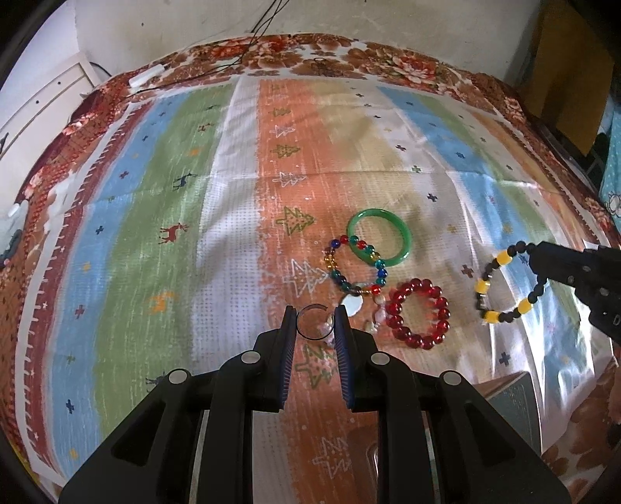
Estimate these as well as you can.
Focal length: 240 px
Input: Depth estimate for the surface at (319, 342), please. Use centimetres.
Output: Roughly 19.0 cm.
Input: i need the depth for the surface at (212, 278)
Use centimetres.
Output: 20.9 cm, roughly.
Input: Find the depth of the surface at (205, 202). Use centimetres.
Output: Around 25.7 cm.
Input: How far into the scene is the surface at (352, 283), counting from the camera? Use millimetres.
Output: I'd say 221 mm.
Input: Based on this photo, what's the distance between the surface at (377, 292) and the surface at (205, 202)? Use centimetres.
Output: They're about 21.5 cm apart.
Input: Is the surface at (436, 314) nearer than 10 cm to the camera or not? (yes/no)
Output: No
